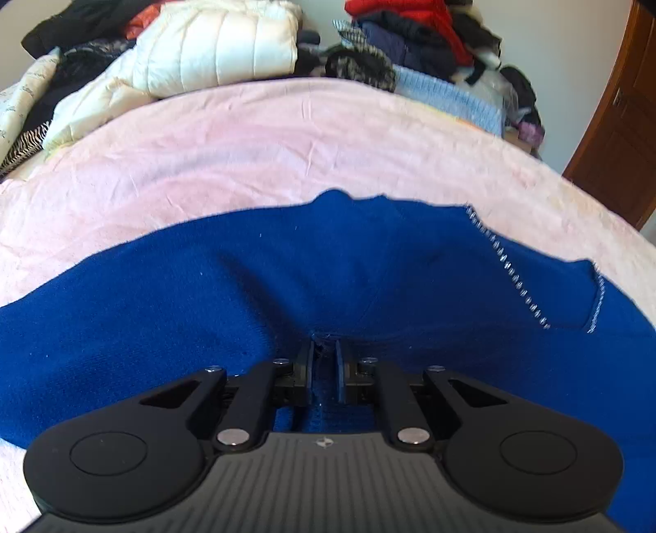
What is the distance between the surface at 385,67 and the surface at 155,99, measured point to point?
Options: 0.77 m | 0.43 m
0.43 m
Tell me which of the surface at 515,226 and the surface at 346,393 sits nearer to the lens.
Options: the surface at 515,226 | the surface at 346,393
the surface at 346,393
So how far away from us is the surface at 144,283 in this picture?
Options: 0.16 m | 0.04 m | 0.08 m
0.16 m
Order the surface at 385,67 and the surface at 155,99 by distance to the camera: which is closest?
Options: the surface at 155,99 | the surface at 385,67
the surface at 155,99
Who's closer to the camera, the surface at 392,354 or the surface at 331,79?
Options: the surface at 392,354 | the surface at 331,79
the surface at 392,354
